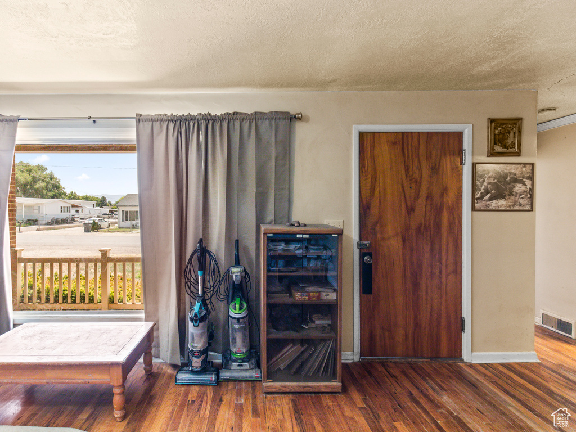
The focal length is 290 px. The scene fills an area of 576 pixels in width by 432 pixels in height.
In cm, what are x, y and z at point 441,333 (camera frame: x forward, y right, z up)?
(260, 136, -104)

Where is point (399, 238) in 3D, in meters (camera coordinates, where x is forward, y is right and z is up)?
(2.59, 0.99, -0.20)

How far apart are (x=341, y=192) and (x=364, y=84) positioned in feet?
3.02

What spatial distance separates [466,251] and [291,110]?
1.98 meters

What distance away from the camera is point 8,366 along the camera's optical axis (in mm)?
1839

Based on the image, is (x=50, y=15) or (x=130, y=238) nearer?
(x=50, y=15)

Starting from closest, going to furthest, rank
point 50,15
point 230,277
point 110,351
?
point 50,15
point 110,351
point 230,277

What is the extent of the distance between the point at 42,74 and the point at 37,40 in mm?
581

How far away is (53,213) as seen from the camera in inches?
110

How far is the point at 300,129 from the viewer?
8.54 ft

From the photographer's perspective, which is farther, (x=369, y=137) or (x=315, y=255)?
(x=369, y=137)

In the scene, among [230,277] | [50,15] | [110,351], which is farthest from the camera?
[230,277]

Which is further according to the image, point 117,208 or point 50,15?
point 117,208

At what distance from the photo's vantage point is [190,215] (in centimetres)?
251

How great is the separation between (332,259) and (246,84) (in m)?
1.60

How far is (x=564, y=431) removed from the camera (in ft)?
5.76

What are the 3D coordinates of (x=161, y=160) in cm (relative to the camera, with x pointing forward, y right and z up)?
(253, -109, 48)

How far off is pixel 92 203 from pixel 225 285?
5.04 feet

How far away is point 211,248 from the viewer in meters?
2.53

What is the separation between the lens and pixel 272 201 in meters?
2.53

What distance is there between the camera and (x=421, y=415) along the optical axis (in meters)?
1.90

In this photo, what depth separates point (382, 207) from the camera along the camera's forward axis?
259 cm

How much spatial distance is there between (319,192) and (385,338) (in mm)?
1428
